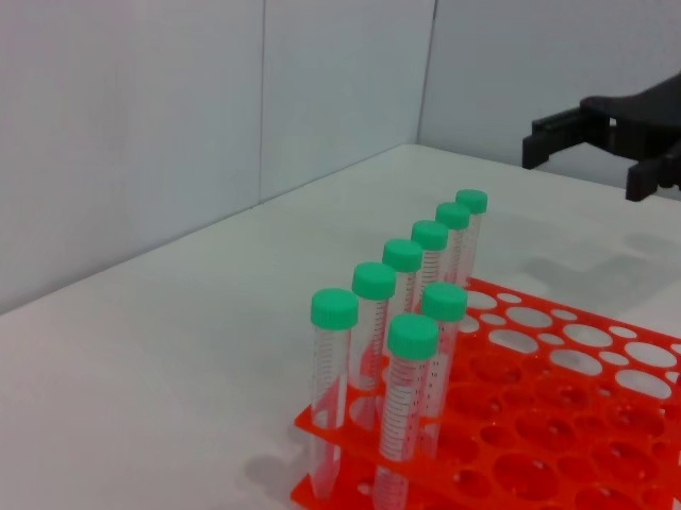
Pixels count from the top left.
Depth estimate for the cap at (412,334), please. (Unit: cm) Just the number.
26.6

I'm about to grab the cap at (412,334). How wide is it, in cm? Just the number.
2.0

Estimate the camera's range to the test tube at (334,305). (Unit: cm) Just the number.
28.0

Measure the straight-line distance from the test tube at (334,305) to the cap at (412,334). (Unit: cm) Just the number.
3.6

